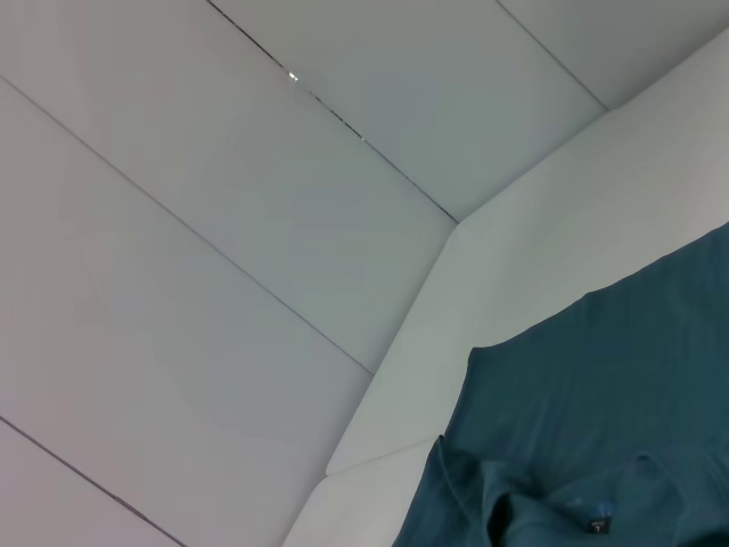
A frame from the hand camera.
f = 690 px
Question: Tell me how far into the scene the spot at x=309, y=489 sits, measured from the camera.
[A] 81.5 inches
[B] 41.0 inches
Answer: B

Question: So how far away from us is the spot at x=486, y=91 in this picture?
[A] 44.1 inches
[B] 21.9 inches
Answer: A

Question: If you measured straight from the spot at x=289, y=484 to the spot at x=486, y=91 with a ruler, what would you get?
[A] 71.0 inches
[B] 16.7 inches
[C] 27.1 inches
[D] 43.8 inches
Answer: C

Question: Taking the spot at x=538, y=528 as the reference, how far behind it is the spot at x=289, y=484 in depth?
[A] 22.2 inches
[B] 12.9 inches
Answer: A

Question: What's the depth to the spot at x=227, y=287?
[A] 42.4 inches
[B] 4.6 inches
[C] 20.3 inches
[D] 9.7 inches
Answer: A

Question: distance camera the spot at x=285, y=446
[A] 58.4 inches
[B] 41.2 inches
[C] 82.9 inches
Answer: B

